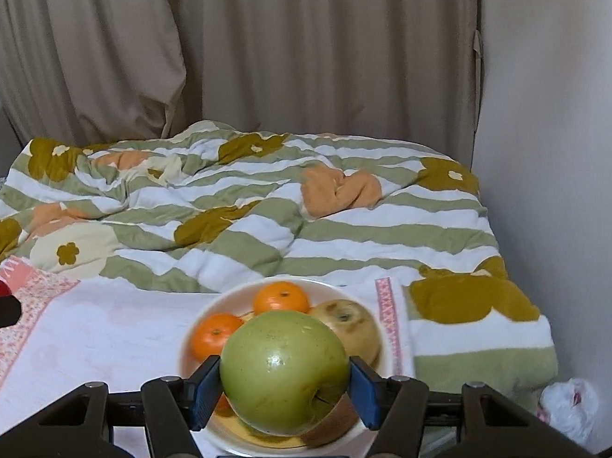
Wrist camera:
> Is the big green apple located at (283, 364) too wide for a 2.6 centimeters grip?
yes
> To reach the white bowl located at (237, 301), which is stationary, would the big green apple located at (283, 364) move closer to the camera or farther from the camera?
farther
